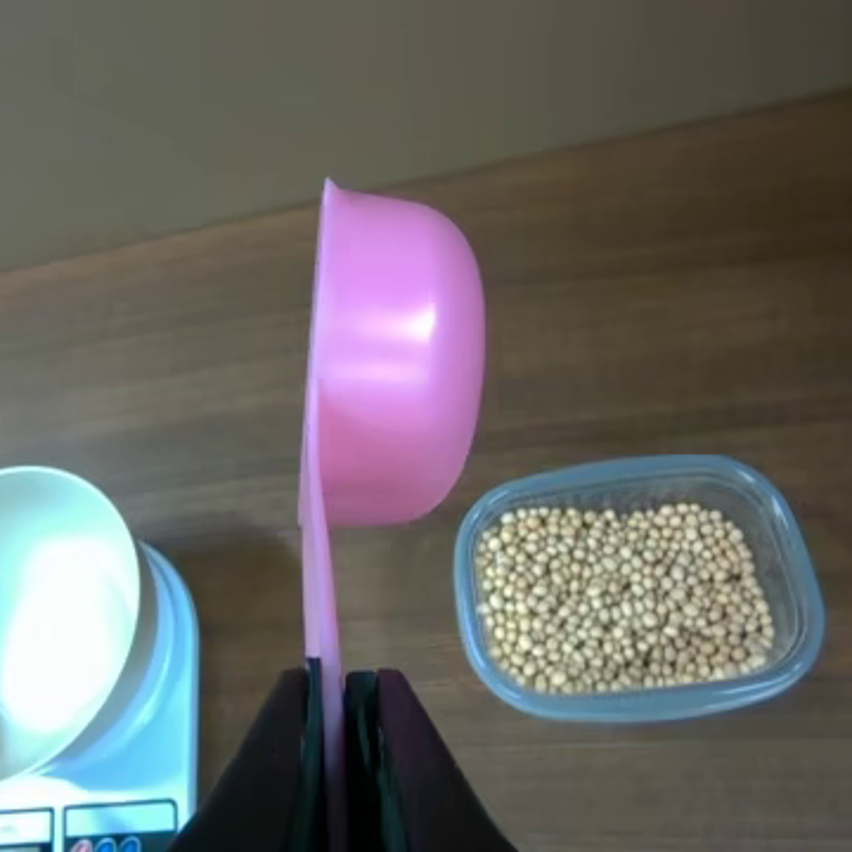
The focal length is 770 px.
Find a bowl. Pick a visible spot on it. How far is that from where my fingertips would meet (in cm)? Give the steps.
Where the fingertips would meet: at (343, 706), depth ~ 9.5 cm
Bowl: at (633, 483), depth ~ 38.6 cm
Forward = object depth - fingertip depth = 38.6 - 9.5 = 29.1 cm
Right of the fingertips ~ 14.6 cm
Down from the fingertips ~ -0.5 cm
Straight-line distance = sqrt(forward**2 + right**2 + down**2) = sqrt(29.1**2 + 14.6**2 + (-0.5)**2) = 32.6 cm
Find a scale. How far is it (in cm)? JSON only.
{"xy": [107, 803], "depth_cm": 41.7}
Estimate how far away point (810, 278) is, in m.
0.486
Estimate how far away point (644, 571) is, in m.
0.388
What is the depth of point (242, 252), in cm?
60.5
